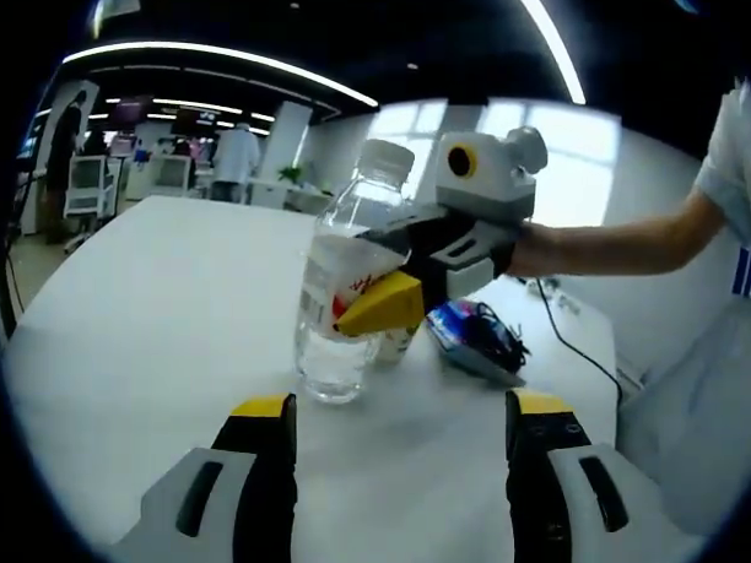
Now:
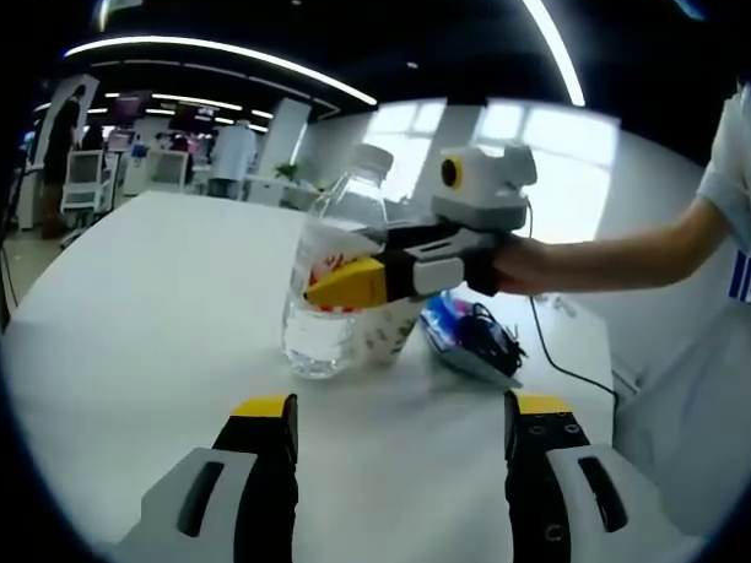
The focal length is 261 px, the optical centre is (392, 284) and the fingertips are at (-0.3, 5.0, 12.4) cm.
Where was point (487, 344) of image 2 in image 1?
[491, 343]
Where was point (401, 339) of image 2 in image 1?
[407, 338]
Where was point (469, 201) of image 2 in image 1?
[483, 192]
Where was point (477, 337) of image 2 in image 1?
[482, 337]
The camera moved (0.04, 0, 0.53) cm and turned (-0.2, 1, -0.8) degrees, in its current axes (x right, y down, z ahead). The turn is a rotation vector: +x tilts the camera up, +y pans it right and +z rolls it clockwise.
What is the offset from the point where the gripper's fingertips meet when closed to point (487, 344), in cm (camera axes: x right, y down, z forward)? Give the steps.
Match in image 1: (491, 343)
Lens distortion: small
Corrected for the turn = (491, 343) rotated by (0.2, -1, 0.8) degrees = (485, 343)
Shift in x = 485 - 487 = -2 px, too small to triangulate
Depth by eye ≈ 28.1 cm
Right of the camera ≈ 10.9 cm
Down from the camera ≈ 6.9 cm
From the fingertips = (right, down, depth) - fingertips = (10.9, 6.9, 28.1) - (-0.3, 5.0, 12.4) = (11.2, 1.9, 15.7) cm
Would the fingertips close on that exact spot? no
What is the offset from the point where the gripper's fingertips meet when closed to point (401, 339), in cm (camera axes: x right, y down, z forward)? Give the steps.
Match in image 1: (407, 338)
Lens distortion: small
Corrected for the turn = (407, 338) rotated by (0.2, -1, 0.8) degrees = (402, 337)
Shift in y = 337 - 339 = -2 px, too small to triangulate
Depth by eye ≈ 23.6 cm
Right of the camera = (x - centre x) × depth / focal length = (401 - 392) × 23.6 / 261 = 0.8 cm
Down from the camera = (y - centre y) × depth / focal length = (339 - 284) × 23.6 / 261 = 5.0 cm
From the fingertips = (right, down, depth) - fingertips = (0.8, 5.0, 23.6) - (-0.3, 5.0, 12.4) = (1.1, 0.0, 11.2) cm
Would the fingertips close on that exact spot? no
